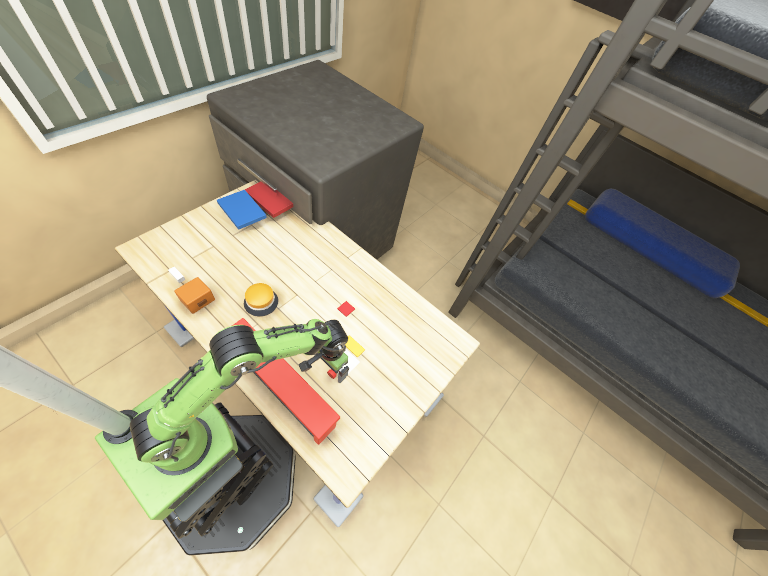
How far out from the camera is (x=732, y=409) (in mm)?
1693

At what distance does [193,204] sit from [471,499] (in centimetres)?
243.3

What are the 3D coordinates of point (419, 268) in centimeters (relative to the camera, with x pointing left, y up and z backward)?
(-26.8, 14.7, -262.1)

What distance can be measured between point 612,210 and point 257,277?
2.149 meters

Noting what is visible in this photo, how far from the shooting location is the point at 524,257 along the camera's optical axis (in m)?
2.062

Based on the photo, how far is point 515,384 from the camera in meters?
2.207

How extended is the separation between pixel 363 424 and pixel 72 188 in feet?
5.979

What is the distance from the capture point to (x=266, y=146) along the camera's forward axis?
1611mm

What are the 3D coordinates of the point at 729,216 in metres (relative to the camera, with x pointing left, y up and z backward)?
(-2.098, 0.434, -2.107)

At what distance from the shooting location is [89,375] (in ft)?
6.128

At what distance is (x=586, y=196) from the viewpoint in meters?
2.498

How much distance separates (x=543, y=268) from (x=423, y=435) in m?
1.186

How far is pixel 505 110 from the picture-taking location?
2.746 meters

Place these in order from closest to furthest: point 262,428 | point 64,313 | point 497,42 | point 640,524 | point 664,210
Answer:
point 262,428 → point 640,524 → point 64,313 → point 664,210 → point 497,42

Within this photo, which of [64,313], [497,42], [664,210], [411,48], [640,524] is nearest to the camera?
[640,524]

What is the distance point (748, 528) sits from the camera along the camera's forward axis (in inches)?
75.99

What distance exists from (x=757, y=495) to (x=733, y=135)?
179.0cm

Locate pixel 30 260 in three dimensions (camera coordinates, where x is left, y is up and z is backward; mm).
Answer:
(1802, 140, -1769)

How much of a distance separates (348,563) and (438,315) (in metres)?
1.211

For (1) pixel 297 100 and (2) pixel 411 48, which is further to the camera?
(2) pixel 411 48

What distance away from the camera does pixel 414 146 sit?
6.306ft

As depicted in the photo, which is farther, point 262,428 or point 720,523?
point 720,523

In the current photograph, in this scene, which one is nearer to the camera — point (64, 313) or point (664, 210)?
point (64, 313)
